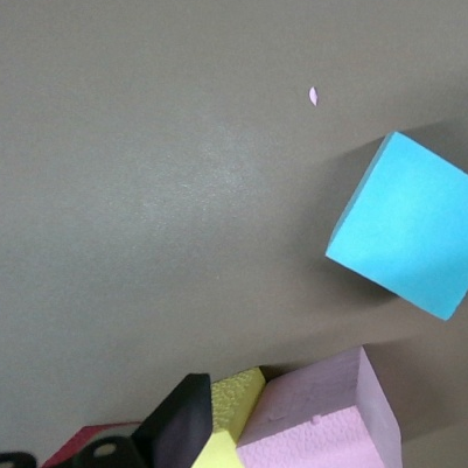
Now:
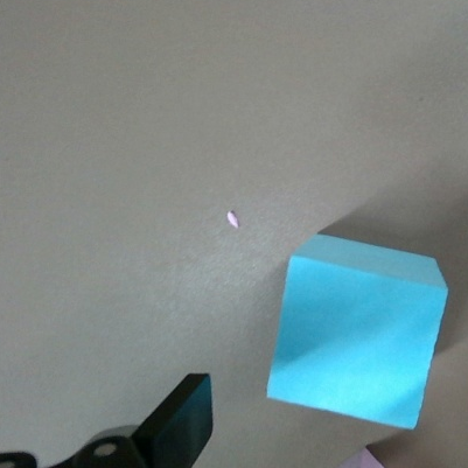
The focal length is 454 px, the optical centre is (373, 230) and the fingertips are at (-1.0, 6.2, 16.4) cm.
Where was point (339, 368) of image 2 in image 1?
[400, 248]
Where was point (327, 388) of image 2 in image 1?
[383, 262]
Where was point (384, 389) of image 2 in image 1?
[434, 278]
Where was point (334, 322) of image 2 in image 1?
[411, 206]
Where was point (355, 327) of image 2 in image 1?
[428, 215]
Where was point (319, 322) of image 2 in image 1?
[397, 202]
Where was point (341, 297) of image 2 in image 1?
[425, 184]
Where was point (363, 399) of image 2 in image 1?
[411, 282]
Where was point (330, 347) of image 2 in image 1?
[400, 227]
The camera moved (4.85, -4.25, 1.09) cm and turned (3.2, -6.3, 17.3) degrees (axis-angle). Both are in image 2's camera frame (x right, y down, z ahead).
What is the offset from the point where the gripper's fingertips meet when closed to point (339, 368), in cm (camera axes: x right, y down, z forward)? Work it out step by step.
Same point in image 1: (400, 248)
Lens distortion: small
Corrected for the turn = (400, 248) rotated by (-3.2, 6.3, -17.3) degrees = (458, 257)
Disparity in x = 458 - 339 = 119 px
Pixels from centre = 458 - 373 = 85 px
Depth = (focal length * move right - pixels from centre * move ahead) / disparity = (454 * 4.85 - 85 * 1.09) / 119 = (2201.9 - 92.65) / 119 = 2109.25 / 119 = 17.7 cm
Right of the camera = (x - centre x) * depth / focal length = (339 - 373) * 17.7 / 454 = -1.3 cm
Down from the camera = (y - centre y) * depth / focal length = (368 - 230) * 17.7 / 454 = 5.4 cm
Offset = (right, down, depth) - fingertips = (-1.3, 5.4, 17.7) - (-1.0, 6.2, 16.4) = (-0.3, -0.8, 1.3) cm
If I closed now, would that point be between the fingertips? maybe
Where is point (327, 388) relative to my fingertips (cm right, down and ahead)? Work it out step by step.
Same point in image 1: (383, 262)
Lens distortion: small
Corrected for the turn = (383, 262) rotated by (-3.2, 6.3, -17.3) degrees = (446, 276)
Disparity in x = 446 - 327 = 119 px
Pixels from centre = 446 - 373 = 73 px
Depth = (focal length * move right - pixels from centre * move ahead) / disparity = (454 * 4.85 - 73 * 1.09) / 119 = (2201.9 - 79.57) / 119 = 2122.33 / 119 = 17.8 cm
Right of the camera = (x - centre x) * depth / focal length = (327 - 373) * 17.8 / 454 = -1.8 cm
Down from the camera = (y - centre y) * depth / focal length = (388 - 230) * 17.8 / 454 = 6.2 cm
Offset = (right, down, depth) - fingertips = (-1.8, 6.2, 17.8) - (-1.0, 6.2, 16.4) = (-0.8, 0.0, 1.4) cm
If I closed now, would that point be between the fingertips? maybe
